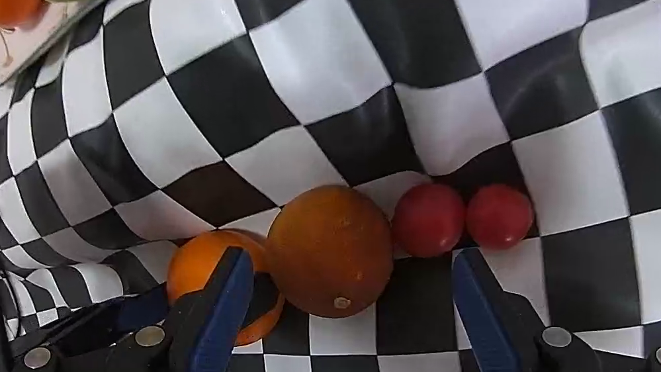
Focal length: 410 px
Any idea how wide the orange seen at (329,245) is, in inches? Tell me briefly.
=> The physical width of the orange seen at (329,245) comes out to 1.9in.
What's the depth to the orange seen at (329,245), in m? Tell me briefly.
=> From where the picture was taken, the orange seen at (329,245) is about 0.148m away.
